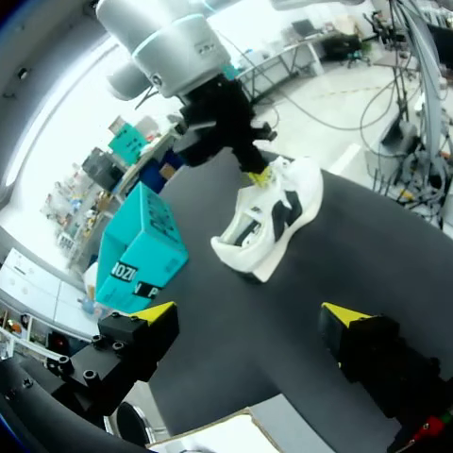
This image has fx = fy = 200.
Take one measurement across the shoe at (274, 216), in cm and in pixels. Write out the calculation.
Actual span: about 13.3 cm
Edge pixels: (240, 190), (295, 232)
Span in pixels = sqrt((295 - 240)^2 + (232 - 190)^2) = 69 px
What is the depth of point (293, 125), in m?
2.094
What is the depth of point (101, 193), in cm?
229.1
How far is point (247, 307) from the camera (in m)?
0.358
